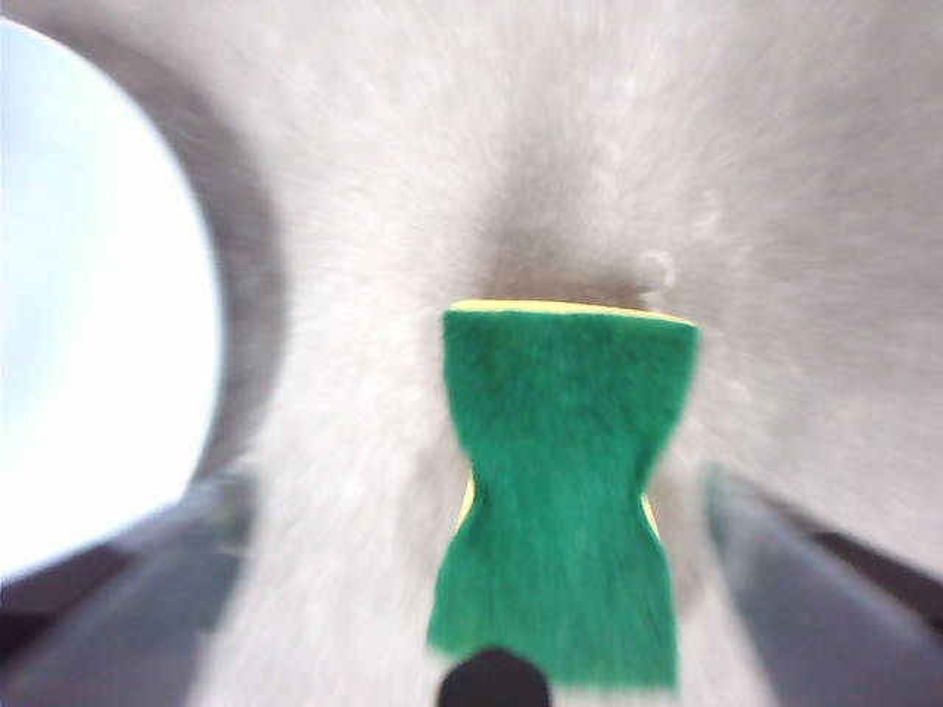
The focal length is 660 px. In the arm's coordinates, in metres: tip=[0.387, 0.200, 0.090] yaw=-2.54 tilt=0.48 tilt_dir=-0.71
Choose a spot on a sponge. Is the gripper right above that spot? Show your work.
Sponge: pixel (568, 394)
Going straight down, the gripper lands at: (499, 465)
Gap right in the picture ≈ 0.017 m
Gap up in the picture ≈ 0.018 m
Picture right, in the arm's axes = (cos(yaw), sin(yaw)) = (cos(-2.54), sin(-2.54)) = (-0.824, -0.566)
Picture up, in the arm's axes = (-sin(yaw), cos(yaw)) = (0.566, -0.824)
Move = gap right × picture right + gap up × picture up = 0.017 × (-0.824, -0.566) + 0.018 × (0.566, -0.824) = (-0.004, -0.024) m
Target = tip + move = (0.387, 0.200) + (-0.004, -0.024) = (0.383, 0.176) m
Distance to move = √((-0.004)² + (-0.024)²) = 0.024 m
Lined up (within 0.02 m)? 0.024 ≥ 0.02, so no
